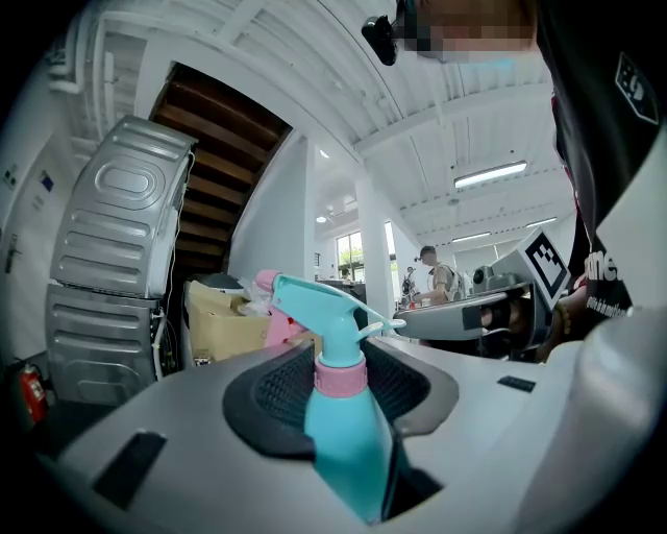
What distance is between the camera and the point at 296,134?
4.771ft

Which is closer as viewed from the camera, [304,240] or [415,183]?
[304,240]

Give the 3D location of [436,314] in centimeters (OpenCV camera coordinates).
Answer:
(8.5, 4.2, 11.6)

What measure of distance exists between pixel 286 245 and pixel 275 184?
0.84 meters

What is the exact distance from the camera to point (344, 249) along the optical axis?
4407mm

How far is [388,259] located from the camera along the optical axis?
1.73 metres

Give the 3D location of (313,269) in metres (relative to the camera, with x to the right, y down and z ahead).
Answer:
(-0.150, 0.036, 1.079)

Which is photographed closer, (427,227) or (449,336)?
(449,336)

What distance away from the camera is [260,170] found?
1475mm

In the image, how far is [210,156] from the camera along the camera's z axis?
3.668 ft

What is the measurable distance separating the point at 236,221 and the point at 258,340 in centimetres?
175.3

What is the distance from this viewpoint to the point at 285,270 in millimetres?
1143

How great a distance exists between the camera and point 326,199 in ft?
10.28

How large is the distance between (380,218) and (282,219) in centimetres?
112.6

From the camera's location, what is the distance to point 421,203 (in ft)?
9.74

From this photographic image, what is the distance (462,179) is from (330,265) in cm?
345.5

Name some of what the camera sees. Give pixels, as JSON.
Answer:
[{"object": "spray bottle", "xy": [343, 438]}]

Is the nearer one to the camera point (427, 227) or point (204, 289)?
point (204, 289)
